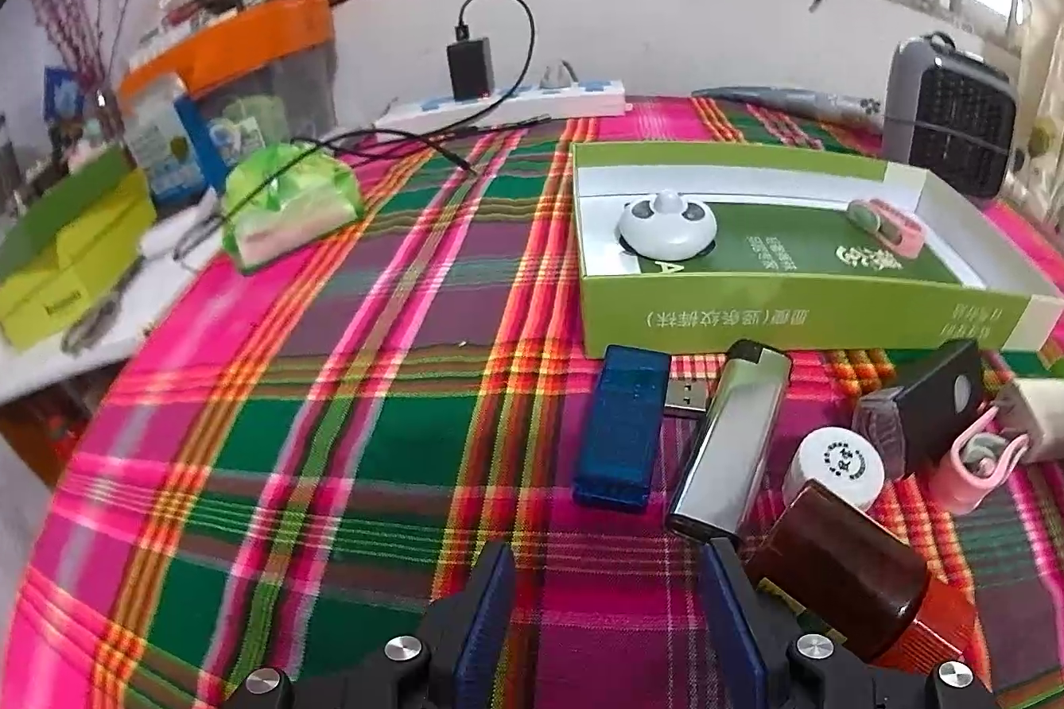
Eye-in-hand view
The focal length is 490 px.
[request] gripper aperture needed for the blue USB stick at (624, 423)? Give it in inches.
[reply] ~0.8 inches
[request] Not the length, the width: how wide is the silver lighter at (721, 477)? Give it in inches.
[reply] ~0.8 inches
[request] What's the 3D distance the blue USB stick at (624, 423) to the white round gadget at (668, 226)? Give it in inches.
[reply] ~4.6 inches
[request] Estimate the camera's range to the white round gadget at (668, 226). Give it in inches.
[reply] ~8.1 inches
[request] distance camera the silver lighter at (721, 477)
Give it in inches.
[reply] ~5.2 inches
